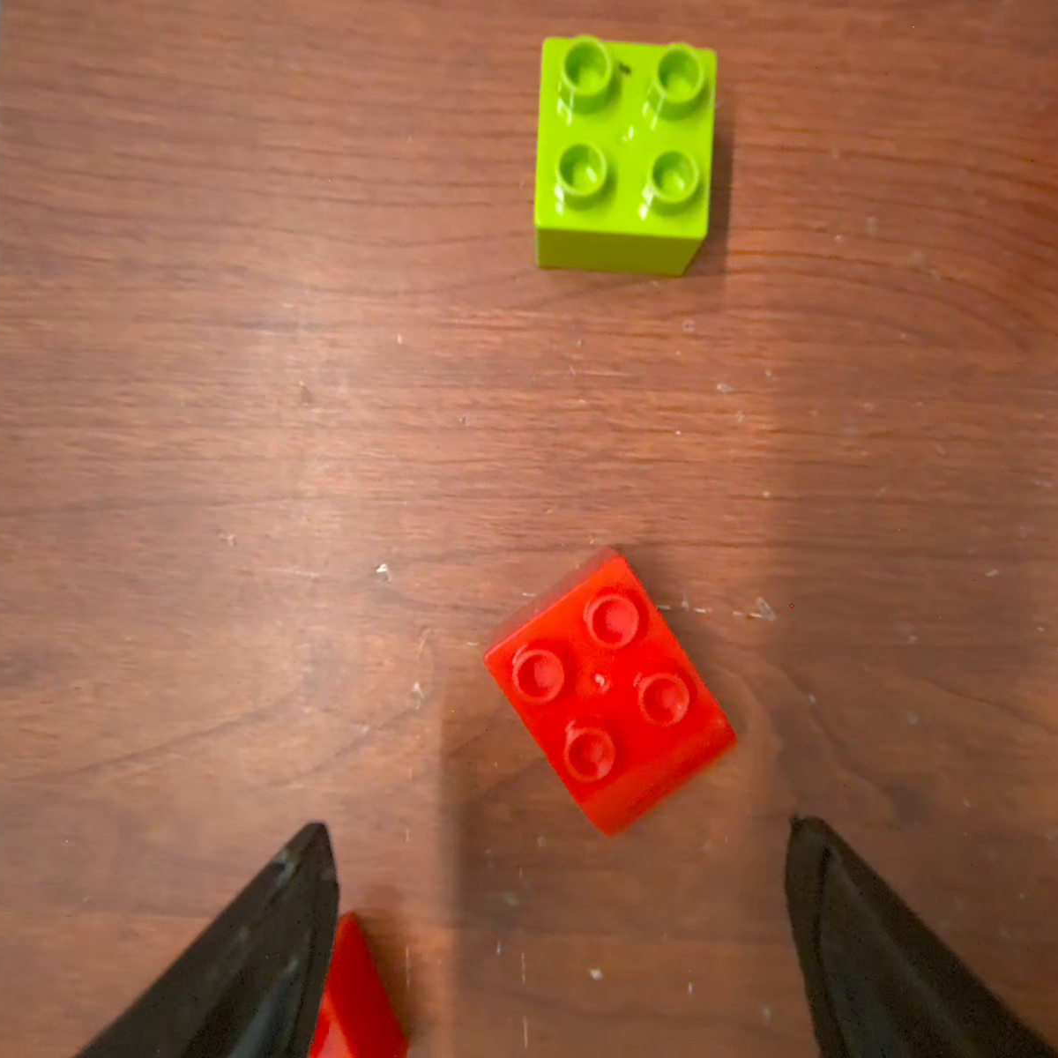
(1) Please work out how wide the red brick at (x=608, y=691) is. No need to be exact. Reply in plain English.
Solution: 31 millimetres or so.
